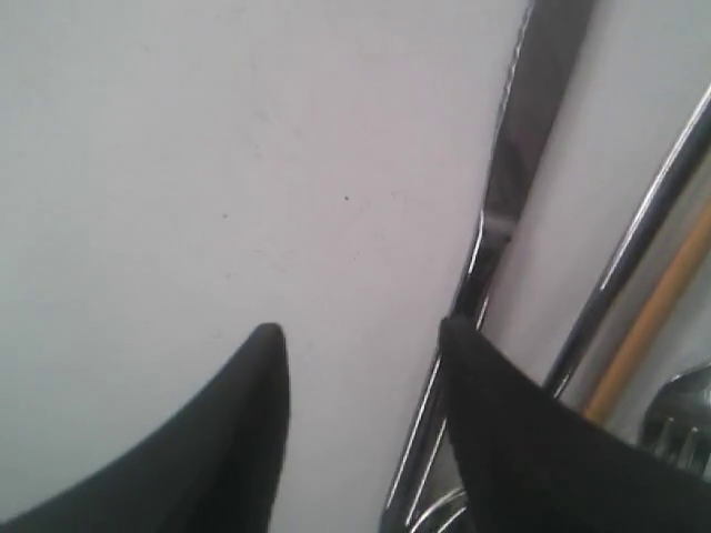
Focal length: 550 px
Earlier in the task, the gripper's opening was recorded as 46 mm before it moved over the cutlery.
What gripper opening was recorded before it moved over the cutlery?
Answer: 46 mm
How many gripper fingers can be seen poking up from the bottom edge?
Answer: Two fingers
Kindly provide the distance between the steel knife at (533, 133) and the point at (528, 218). A rough figure will do.
Answer: 0.03m
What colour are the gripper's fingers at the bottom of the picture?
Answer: Black
Estimate the camera's range to the point at (367, 255). A rough figure will do.
Answer: 0.18m
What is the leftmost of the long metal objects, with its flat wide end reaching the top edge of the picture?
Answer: It looks like a metal table knife.
